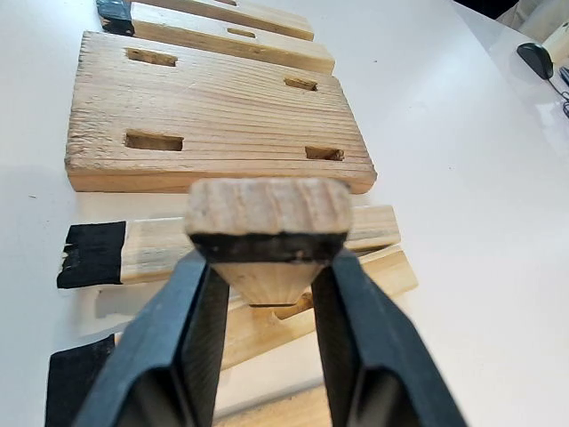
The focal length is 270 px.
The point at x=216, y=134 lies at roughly 16.9 centimeters from the camera.
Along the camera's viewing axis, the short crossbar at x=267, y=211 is 5.8 centimeters out.
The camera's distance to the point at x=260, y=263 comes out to 6.5 centimeters.
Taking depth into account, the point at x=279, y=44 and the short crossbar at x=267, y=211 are 24.7 centimeters apart.
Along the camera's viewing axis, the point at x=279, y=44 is 24.4 centimeters out.
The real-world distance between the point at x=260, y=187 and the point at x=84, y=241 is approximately 11.1 centimeters.
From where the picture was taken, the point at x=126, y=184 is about 15.1 centimeters away.
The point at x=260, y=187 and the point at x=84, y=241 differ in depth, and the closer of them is the point at x=260, y=187.
